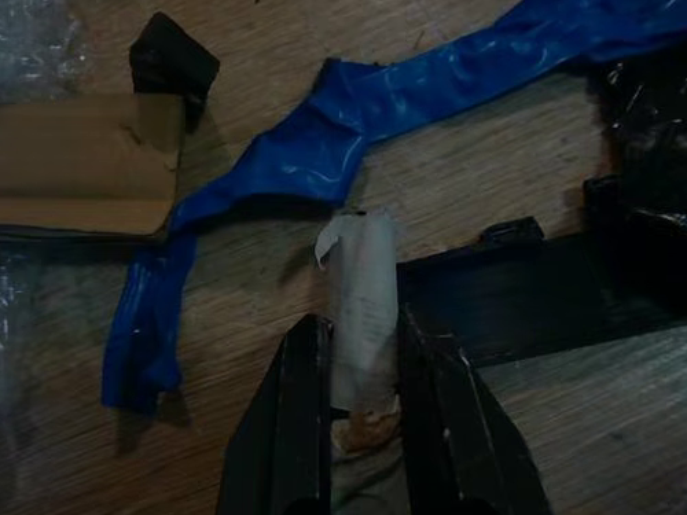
For the log: distance between the point at (360, 242) and the white paper scrap at (362, 306) in centimeters? -> Around 1.4 centimeters.
What is the distance between the camera and the white paper scrap at (362, 306) in centimeters? -> Around 10.6 centimeters.
Estimate how far the point at (280, 69) lies from the point at (463, 239) in the physical scene. [centimeters] -> Around 6.5 centimeters.
In this picture, how far from the camera is the point at (463, 239) in centimeters? -> Around 13.0 centimeters.
